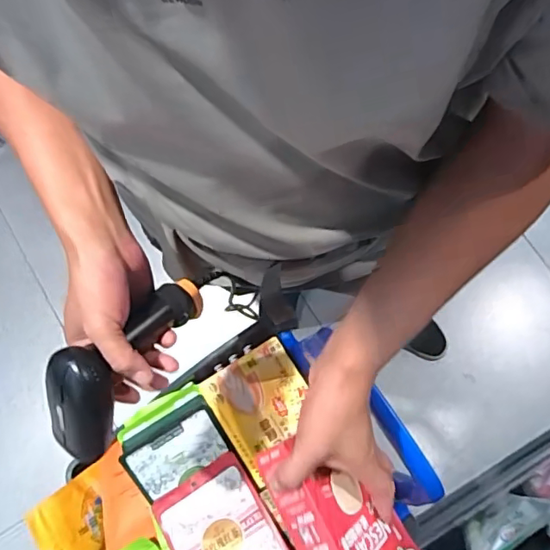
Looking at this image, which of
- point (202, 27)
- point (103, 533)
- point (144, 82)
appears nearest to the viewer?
point (202, 27)

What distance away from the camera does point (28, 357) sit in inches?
56.94

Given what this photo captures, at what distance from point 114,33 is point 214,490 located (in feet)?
2.086

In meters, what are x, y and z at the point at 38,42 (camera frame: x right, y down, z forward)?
(-0.124, -0.122, 0.279)

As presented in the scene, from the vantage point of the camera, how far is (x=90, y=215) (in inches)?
16.79

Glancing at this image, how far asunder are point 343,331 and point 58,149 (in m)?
0.276

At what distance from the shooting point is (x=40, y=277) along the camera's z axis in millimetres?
1486

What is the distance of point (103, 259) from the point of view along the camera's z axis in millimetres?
422

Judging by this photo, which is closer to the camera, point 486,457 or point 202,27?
point 202,27

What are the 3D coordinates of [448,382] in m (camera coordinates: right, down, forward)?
(0.462, 0.285, 1.420)

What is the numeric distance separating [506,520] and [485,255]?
0.850 meters

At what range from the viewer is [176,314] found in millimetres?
479

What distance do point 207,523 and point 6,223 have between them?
45.11 inches

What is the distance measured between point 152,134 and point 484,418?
1.288 m

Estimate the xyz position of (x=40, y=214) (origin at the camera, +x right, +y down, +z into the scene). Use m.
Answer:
(-0.687, -0.178, 1.563)

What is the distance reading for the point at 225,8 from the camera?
0.238 meters

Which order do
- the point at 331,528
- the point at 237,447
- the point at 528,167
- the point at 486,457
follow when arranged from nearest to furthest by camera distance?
1. the point at 528,167
2. the point at 331,528
3. the point at 237,447
4. the point at 486,457

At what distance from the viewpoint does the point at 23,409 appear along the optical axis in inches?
55.45

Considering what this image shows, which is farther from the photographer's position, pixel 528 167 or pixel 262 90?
pixel 528 167

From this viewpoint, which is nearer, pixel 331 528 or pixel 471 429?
pixel 331 528

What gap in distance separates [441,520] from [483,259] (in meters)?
1.003

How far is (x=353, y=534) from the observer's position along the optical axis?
45.0 centimetres

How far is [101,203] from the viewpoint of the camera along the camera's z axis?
439 millimetres
